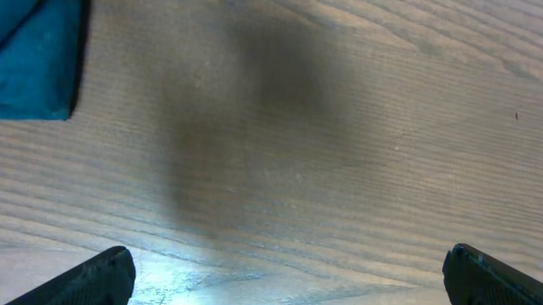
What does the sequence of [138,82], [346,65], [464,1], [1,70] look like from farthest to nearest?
[464,1]
[346,65]
[138,82]
[1,70]

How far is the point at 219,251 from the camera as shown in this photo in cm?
21.4

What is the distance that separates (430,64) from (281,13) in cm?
12.5

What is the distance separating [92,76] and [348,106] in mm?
174

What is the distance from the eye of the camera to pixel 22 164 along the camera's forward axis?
0.205 meters

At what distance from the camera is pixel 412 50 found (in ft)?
0.840

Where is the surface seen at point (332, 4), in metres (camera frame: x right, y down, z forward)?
(0.047, -0.115, 0.251)

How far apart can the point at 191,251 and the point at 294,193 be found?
7.6 cm

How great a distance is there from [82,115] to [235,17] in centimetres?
12.1

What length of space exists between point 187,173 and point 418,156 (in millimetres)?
167

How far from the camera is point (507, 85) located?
0.265 m

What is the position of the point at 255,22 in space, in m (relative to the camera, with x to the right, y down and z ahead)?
(-0.012, -0.094, 0.239)

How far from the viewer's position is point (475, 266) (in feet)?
0.257

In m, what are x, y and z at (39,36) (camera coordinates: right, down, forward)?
(-0.125, -0.063, 0.183)

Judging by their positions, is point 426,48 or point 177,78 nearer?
point 177,78

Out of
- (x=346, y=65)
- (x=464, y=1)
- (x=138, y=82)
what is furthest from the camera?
(x=464, y=1)

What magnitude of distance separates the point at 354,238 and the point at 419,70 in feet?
0.463

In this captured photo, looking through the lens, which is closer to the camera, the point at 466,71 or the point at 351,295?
the point at 351,295

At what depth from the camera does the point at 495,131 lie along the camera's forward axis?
0.845ft

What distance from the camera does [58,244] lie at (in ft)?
0.662

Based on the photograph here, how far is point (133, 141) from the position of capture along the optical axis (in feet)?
0.708

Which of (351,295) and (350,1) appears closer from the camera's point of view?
(351,295)

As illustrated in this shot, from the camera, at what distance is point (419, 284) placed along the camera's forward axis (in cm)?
23.1
